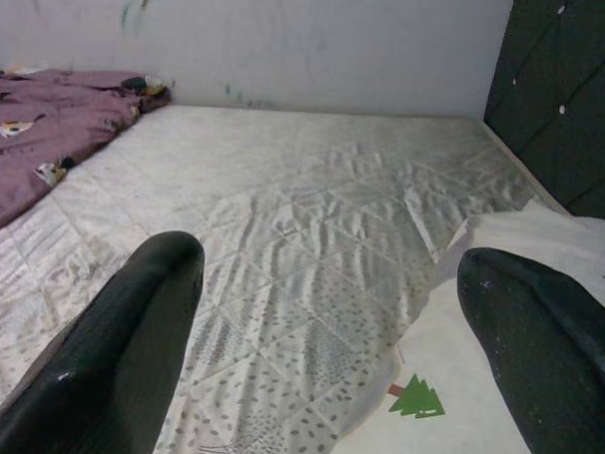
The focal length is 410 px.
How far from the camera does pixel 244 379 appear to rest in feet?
1.620

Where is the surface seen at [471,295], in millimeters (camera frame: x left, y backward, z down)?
(-40, -97, 16)

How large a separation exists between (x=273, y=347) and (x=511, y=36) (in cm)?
109.8

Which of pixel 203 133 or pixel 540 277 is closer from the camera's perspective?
pixel 540 277

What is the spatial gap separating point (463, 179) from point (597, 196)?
273 mm

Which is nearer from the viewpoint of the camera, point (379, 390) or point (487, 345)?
point (487, 345)

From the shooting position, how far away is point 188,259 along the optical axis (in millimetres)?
92

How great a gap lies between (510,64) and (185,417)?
1.179m

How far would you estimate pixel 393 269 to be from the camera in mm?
682

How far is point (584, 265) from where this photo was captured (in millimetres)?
419

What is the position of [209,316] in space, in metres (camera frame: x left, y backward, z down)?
(0.132, -0.579, 0.126)

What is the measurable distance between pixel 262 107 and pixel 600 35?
92.9 centimetres

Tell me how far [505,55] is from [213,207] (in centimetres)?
94.0

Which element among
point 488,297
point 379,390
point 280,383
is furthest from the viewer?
point 280,383

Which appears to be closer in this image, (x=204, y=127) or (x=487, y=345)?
(x=487, y=345)

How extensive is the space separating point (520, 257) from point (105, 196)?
0.902 m

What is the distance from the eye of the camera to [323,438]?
435mm

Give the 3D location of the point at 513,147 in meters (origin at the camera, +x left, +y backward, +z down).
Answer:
(-0.558, -1.077, -0.212)

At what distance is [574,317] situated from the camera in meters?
0.066

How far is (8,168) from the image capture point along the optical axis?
90.4 centimetres

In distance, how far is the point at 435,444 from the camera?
0.296 m

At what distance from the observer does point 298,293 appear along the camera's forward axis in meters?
0.624

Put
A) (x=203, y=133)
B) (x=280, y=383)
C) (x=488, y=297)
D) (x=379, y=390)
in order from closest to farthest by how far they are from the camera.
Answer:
(x=488, y=297) → (x=379, y=390) → (x=280, y=383) → (x=203, y=133)
